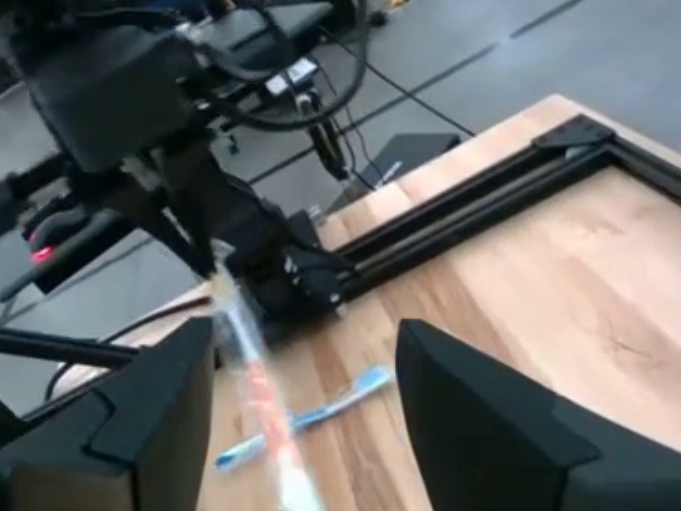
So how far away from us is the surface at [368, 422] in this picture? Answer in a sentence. The depth of the surface at [368, 422] is 20.6 inches.
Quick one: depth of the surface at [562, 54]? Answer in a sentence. In camera coordinates, the surface at [562, 54] has a depth of 107.6 inches.
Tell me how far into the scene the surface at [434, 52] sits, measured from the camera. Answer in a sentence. The distance from the camera to the surface at [434, 52] is 131.5 inches.
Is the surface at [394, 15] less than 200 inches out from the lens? Yes
